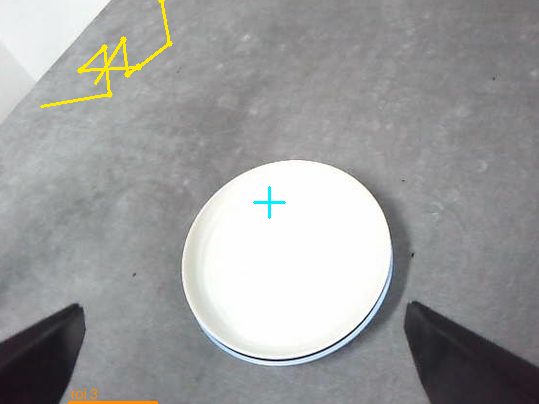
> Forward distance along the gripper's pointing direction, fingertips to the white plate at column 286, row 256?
The forward offset of the white plate at column 286, row 256 from the gripper's fingertips along the gripper's axis is 28.8 cm.
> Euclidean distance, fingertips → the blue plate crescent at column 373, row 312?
The blue plate crescent at column 373, row 312 sits 27.0 cm from the gripper's fingertips.
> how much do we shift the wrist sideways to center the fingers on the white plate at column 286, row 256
The side offset from the fingertips to the white plate at column 286, row 256 works out to 4.2 cm to the right.
